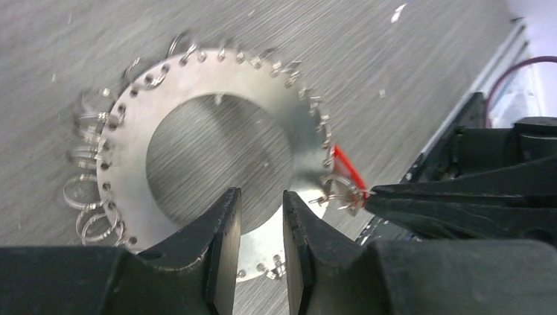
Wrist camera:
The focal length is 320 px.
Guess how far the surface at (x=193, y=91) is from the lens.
0.204 metres
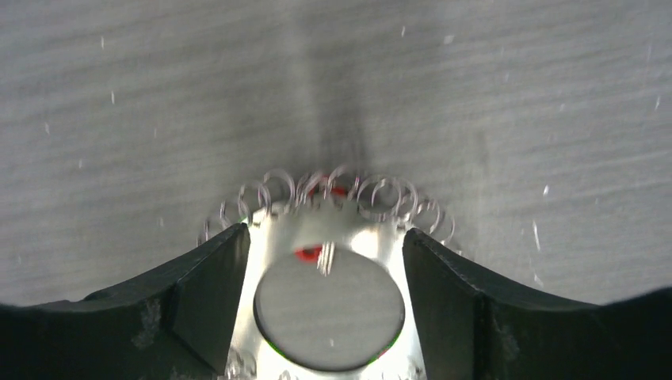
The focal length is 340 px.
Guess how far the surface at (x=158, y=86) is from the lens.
0.175 metres
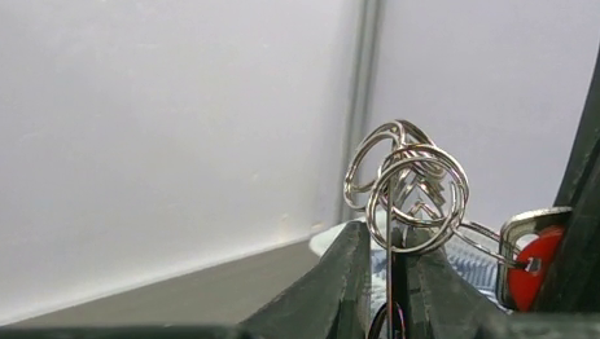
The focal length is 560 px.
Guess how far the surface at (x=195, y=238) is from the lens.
0.883 metres
